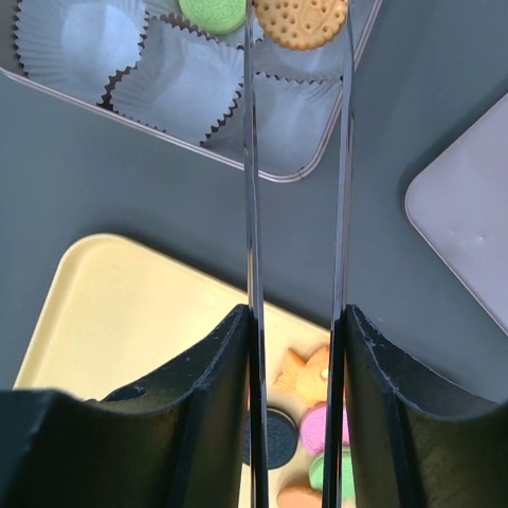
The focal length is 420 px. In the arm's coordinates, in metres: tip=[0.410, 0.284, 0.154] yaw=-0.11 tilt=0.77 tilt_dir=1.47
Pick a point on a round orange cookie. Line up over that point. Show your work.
Round orange cookie: at (305, 26)
Going straight down, the gripper lands at: (302, 266)
Offset right in the image ≈ 0.001 m
Offset up in the image ≈ 0.108 m
Image right, in the arm's axes = (cos(yaw), sin(yaw)) = (cos(-0.11), sin(-0.11)) = (0.994, -0.110)
Image up, in the arm's axes = (-sin(yaw), cos(yaw)) = (0.110, 0.994)
Move = offset right × image right + offset up × image up = 0.001 × (0.994, -0.110) + 0.108 × (0.110, 0.994) = (0.013, 0.107) m
New position = tip + move = (0.410, 0.284) + (0.013, 0.107) = (0.423, 0.391) m
Distance to move = √(0.013² + 0.107²) = 0.108 m
Already lined up (within 0.02 m)? 0.108 ≥ 0.02, so no
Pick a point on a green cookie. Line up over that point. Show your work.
Green cookie: at (214, 21)
Going straight down, the gripper lands at: (302, 266)
Offset right in the image ≈ -0.054 m
Offset up in the image ≈ 0.148 m
Image right, in the arm's axes = (cos(yaw), sin(yaw)) = (cos(-0.11), sin(-0.11)) = (0.994, -0.110)
Image up, in the arm's axes = (-sin(yaw), cos(yaw)) = (0.110, 0.994)
Move = offset right × image right + offset up × image up = -0.054 × (0.994, -0.110) + 0.148 × (0.110, 0.994) = (-0.037, 0.153) m
New position = tip + move = (0.410, 0.284) + (-0.037, 0.153) = (0.373, 0.437) m
Distance to move = √((-0.037)² + 0.153²) = 0.157 m
Already lined up (within 0.02 m)? 0.157 ≥ 0.02, so no
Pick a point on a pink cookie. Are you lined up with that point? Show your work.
Pink cookie: at (312, 428)
Going straight down, the gripper lands at: (302, 266)
Offset right in the image ≈ 0.008 m
Offset up in the image ≈ -0.113 m
Image right, in the arm's axes = (cos(yaw), sin(yaw)) = (cos(-0.11), sin(-0.11)) = (0.994, -0.110)
Image up, in the arm's axes = (-sin(yaw), cos(yaw)) = (0.110, 0.994)
Move = offset right × image right + offset up × image up = 0.008 × (0.994, -0.110) + (-0.113) × (0.110, 0.994) = (-0.004, -0.113) m
New position = tip + move = (0.410, 0.284) + (-0.004, -0.113) = (0.406, 0.171) m
Distance to move = √((-0.004)² + (-0.113)²) = 0.113 m
Lined up (within 0.02 m)? 0.113 ≥ 0.02, so no
